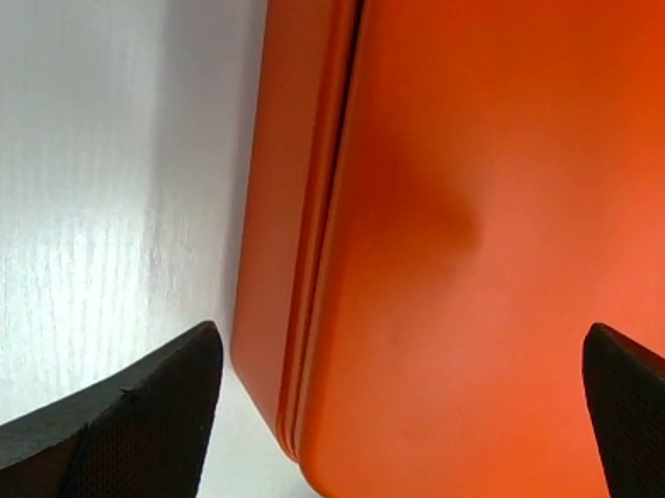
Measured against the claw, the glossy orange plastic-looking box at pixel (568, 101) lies right.
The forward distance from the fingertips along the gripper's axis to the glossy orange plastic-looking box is 5.9 centimeters.
